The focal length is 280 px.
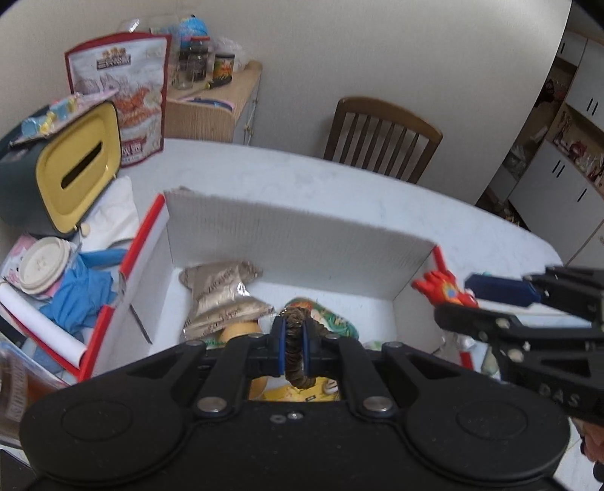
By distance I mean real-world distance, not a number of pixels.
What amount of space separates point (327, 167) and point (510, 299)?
43.3 cm

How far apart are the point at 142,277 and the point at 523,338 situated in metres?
0.255

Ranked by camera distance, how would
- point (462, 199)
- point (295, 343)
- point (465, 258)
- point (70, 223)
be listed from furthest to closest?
point (462, 199) → point (465, 258) → point (70, 223) → point (295, 343)

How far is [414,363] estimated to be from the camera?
0.272ft

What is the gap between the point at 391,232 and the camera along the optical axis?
259 mm

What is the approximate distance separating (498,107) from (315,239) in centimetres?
131.6

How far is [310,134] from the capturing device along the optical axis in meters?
1.107

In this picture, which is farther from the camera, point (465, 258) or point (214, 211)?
point (465, 258)

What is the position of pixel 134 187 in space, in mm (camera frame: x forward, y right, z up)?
(378, -253, 110)

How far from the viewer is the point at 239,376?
0.073 metres

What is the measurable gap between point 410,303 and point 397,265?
48mm

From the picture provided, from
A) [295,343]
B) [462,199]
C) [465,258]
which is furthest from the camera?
[462,199]

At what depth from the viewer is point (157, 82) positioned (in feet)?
1.099

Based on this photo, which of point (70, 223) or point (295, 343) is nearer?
point (295, 343)

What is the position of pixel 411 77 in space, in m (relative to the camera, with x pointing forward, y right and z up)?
(0.887, 0.458, 0.719)

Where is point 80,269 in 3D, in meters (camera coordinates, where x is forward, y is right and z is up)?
(0.235, -0.229, -0.013)

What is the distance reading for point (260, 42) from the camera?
80.1 cm

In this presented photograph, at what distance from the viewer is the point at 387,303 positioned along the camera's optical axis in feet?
1.108

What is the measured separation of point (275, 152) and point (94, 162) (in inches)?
12.95

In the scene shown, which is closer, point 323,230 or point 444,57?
point 323,230

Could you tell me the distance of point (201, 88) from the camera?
0.627 m

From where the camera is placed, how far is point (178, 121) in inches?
18.51

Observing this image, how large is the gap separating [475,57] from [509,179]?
1977mm
